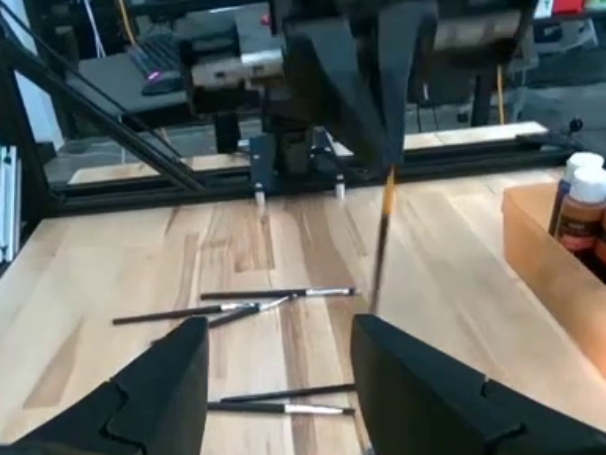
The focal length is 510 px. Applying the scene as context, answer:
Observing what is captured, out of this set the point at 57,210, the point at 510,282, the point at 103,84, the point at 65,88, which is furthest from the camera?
the point at 103,84

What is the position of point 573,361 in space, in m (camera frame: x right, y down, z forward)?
(0.204, 0.102, 0.410)

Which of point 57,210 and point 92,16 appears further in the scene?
point 92,16

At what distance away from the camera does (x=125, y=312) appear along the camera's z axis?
1.575 feet

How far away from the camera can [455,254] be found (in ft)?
1.800

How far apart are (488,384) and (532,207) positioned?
48.9cm

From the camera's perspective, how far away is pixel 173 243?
23.46 inches

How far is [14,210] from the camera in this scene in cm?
60.4

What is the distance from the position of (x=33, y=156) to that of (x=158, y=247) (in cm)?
22.1

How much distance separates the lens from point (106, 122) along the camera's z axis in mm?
628

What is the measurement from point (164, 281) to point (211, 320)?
94mm

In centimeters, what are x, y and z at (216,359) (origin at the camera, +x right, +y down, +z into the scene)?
(-7.4, 11.1, 41.9)

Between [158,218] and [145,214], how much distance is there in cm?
2.4

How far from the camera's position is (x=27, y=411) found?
0.371 meters

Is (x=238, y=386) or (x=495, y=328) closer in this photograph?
(x=238, y=386)

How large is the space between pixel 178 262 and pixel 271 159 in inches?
9.43

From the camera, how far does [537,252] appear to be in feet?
1.537

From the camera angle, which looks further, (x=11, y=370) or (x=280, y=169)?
(x=280, y=169)

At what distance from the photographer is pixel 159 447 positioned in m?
0.061

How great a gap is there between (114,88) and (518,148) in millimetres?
802

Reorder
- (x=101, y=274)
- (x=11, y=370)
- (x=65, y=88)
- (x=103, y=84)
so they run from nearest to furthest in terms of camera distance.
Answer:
1. (x=11, y=370)
2. (x=101, y=274)
3. (x=65, y=88)
4. (x=103, y=84)

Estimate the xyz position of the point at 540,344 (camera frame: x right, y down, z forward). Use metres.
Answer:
(0.187, 0.093, 0.427)

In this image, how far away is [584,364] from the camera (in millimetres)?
406
